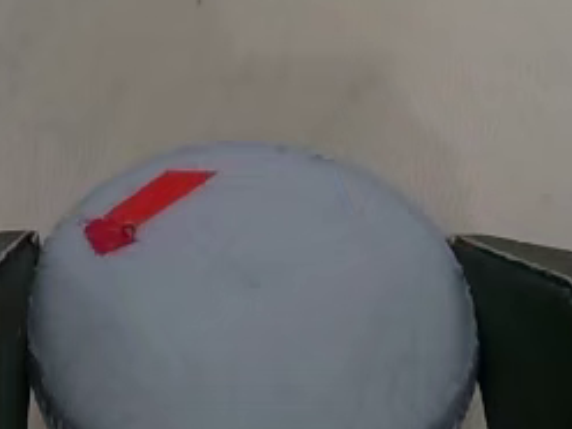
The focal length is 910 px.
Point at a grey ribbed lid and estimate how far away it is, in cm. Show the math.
Pixel: (250, 321)
Opposite edges: (31, 324), (474, 368)
Apparent size = √((474 − 31)² + (368 − 324)²) = 445 px
True size ≈ 4.3 cm
Distance = focal length × true size / apparent size = 910 × 4.3 / 445 = 8.8 cm
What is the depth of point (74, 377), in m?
0.087
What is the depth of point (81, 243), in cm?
9.6
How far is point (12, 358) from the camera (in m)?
0.086
